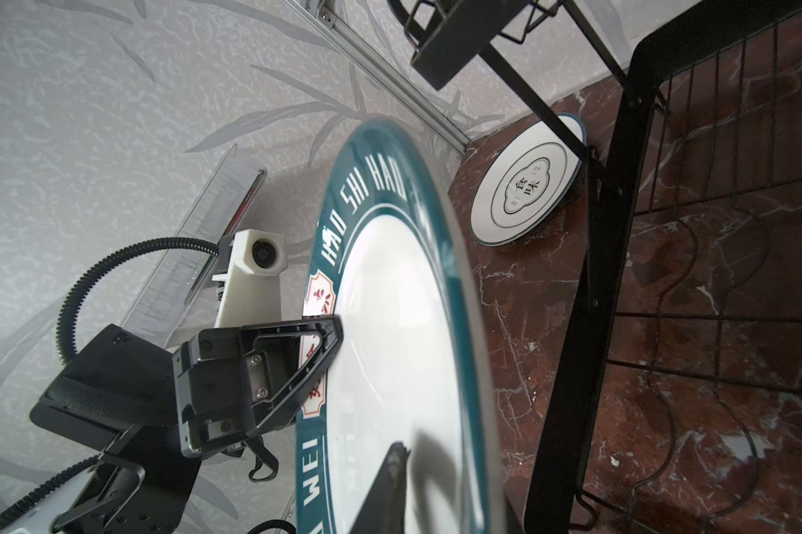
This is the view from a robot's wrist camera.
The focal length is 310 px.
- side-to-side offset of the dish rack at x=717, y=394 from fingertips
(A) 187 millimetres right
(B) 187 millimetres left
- (A) 187 millimetres right
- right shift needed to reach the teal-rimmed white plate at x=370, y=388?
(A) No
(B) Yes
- (A) No
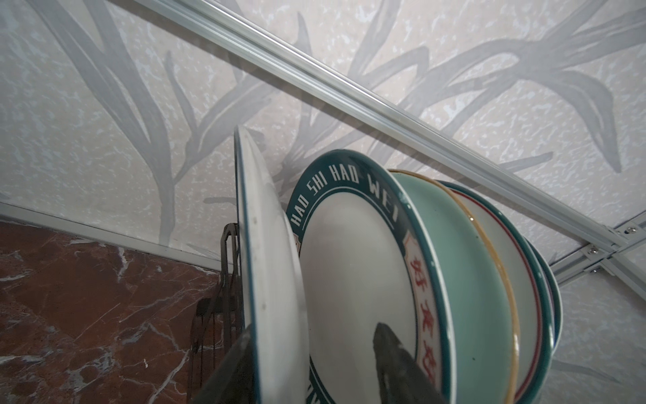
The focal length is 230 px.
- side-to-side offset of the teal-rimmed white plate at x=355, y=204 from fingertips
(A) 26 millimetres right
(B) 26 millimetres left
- (A) 26 millimetres right
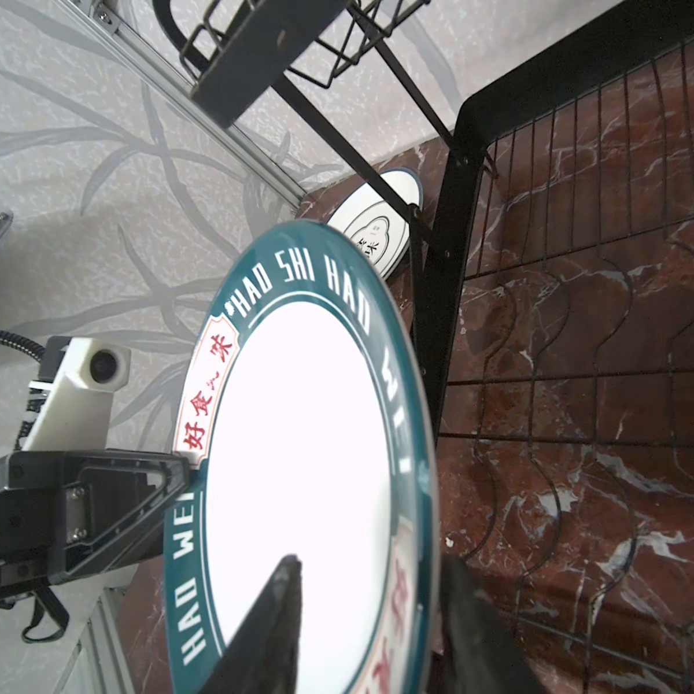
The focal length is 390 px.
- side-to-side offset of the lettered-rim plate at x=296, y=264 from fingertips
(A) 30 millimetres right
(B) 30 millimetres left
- (B) 30 millimetres left
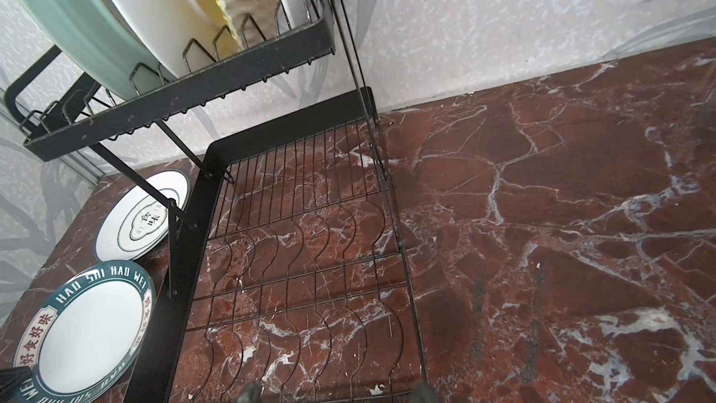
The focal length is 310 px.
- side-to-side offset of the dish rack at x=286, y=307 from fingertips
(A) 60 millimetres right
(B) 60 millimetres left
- (B) 60 millimetres left
